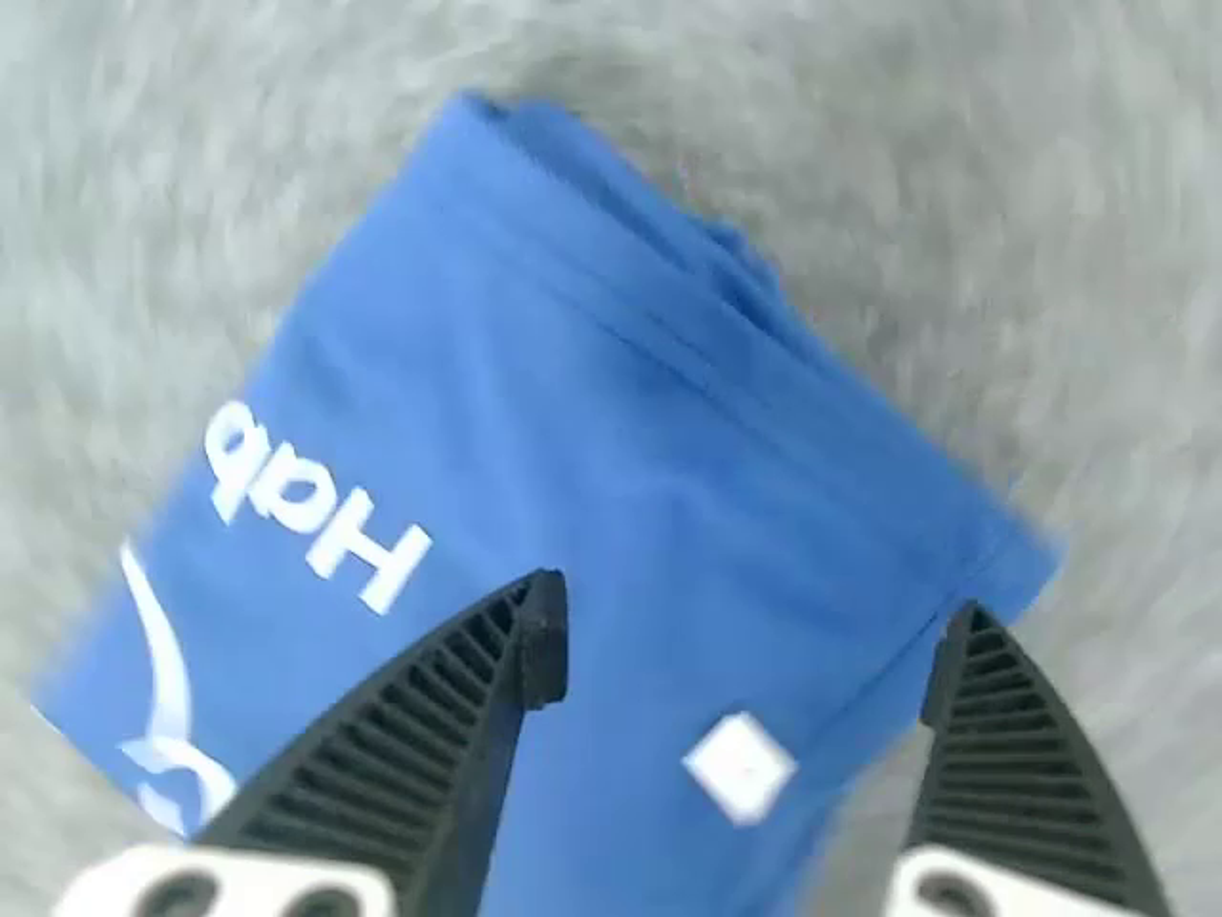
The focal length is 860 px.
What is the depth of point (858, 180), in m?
0.19
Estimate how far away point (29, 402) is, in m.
0.19
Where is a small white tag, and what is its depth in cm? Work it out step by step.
Location: (741, 767)
Edges: (706, 733), (773, 801)
Span in pixels = sqrt((773 - 706)**2 + (801 - 733)**2) = 95 px
Actual span ~ 2.0 cm
Distance from the camera = focal length * actual span / span in pixels = 860 * 2.0 / 95 = 18.1 cm
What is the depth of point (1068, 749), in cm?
9.3
